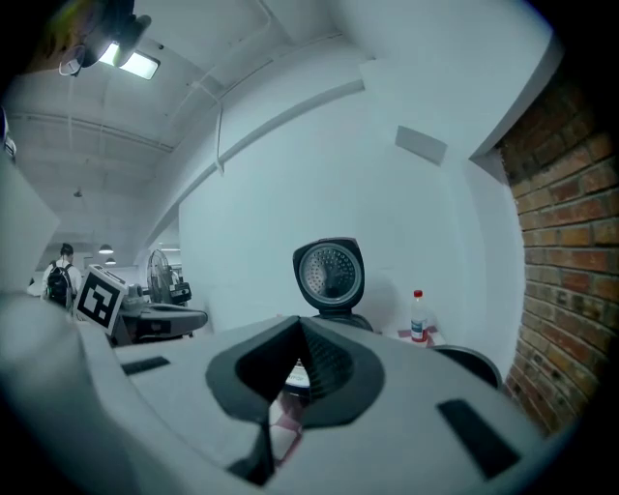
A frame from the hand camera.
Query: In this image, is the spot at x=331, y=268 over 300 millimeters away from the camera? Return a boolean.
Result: true
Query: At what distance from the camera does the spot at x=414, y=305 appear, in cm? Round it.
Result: 43 centimeters
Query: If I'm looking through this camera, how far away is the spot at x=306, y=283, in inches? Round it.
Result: 22 inches
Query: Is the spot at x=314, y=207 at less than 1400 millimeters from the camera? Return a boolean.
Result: true
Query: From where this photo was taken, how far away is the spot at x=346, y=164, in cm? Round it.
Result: 66 centimeters
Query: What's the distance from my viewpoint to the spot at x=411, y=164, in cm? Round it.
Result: 53 centimeters
